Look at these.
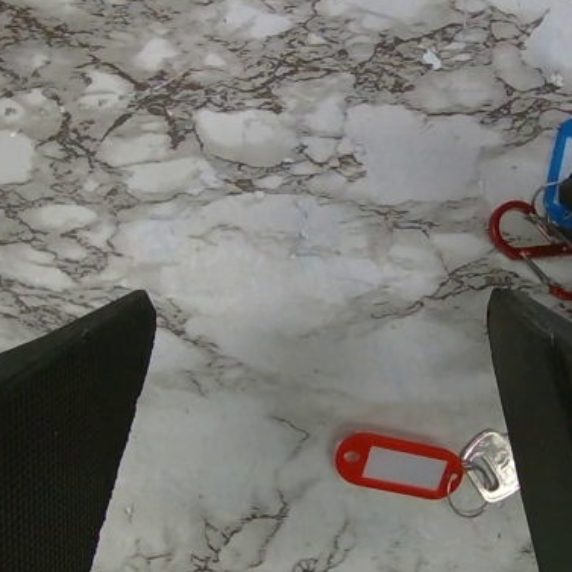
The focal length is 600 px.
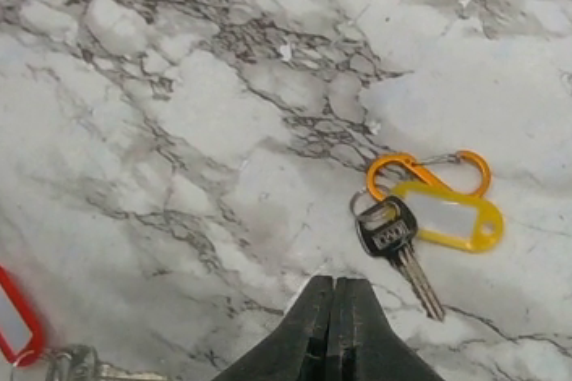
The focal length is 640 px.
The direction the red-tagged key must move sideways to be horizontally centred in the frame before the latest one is left.
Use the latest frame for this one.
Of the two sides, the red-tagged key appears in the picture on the left.
